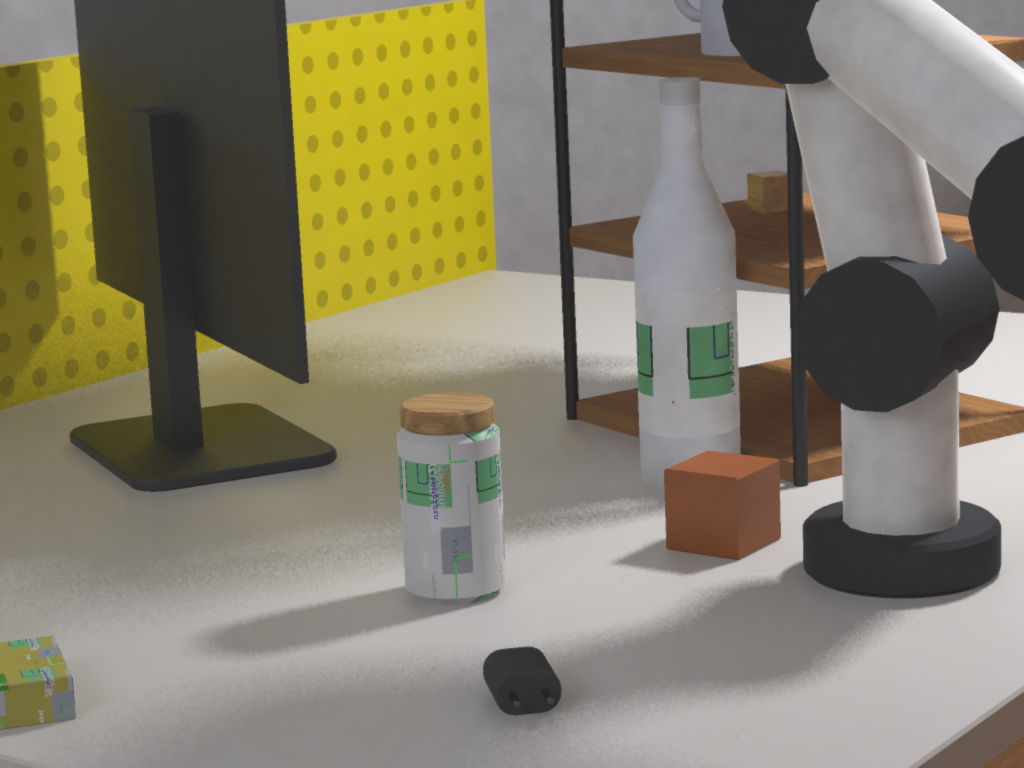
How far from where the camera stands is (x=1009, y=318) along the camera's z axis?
8.002 feet

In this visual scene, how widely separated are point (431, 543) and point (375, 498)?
0.28 m

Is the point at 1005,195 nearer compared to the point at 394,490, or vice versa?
the point at 1005,195

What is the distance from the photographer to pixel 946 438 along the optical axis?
63.50 inches

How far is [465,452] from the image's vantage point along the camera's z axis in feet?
5.26

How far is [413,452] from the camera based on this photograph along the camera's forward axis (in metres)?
1.61

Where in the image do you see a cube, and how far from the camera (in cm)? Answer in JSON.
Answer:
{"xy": [767, 191], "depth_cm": 210.3}

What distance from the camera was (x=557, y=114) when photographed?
2056mm

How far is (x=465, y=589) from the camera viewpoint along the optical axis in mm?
1623

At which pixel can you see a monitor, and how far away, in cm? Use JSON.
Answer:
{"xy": [196, 227], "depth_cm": 198.1}

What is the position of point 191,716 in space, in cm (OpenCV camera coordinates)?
(-18.4, 19.1, 144.7)

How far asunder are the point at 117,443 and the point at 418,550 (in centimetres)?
51.0

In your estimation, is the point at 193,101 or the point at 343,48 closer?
the point at 193,101

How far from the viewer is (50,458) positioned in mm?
2061

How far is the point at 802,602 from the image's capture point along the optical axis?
1603 millimetres

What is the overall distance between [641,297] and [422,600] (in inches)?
13.54

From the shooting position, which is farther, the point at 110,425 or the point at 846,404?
the point at 110,425

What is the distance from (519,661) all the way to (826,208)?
368 mm

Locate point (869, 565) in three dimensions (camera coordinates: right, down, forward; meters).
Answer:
(0.227, 0.115, 1.600)
